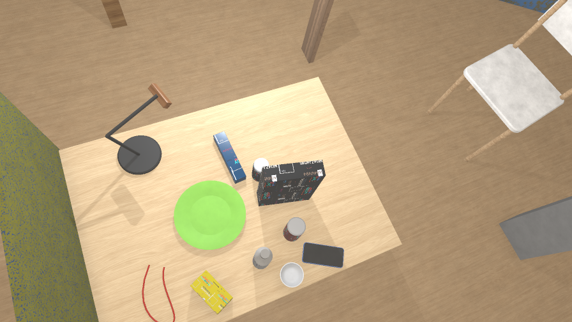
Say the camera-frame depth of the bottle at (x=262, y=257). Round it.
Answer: I'd estimate 4 ft.
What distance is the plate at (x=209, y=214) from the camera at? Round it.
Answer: Estimated at 5 ft.
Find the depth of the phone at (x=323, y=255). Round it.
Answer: Looks like 5 ft.
